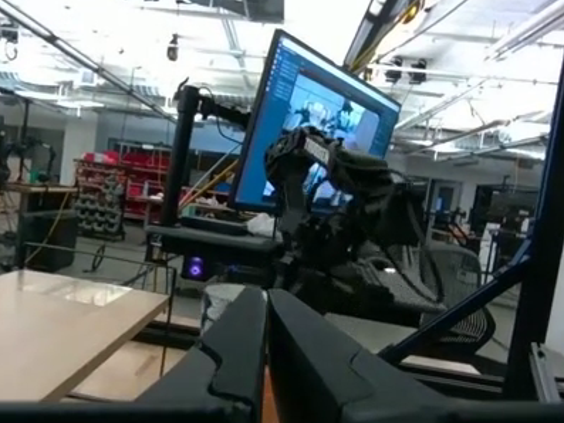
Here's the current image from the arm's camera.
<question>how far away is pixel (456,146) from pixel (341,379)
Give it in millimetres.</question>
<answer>5183 millimetres</answer>
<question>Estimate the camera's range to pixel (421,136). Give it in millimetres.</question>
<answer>4980 millimetres</answer>
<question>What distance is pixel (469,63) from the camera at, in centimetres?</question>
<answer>464 centimetres</answer>
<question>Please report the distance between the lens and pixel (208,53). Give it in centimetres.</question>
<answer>468 centimetres</answer>
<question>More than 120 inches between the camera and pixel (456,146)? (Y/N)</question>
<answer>Y</answer>
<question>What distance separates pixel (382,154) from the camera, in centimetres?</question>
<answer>158 centimetres</answer>
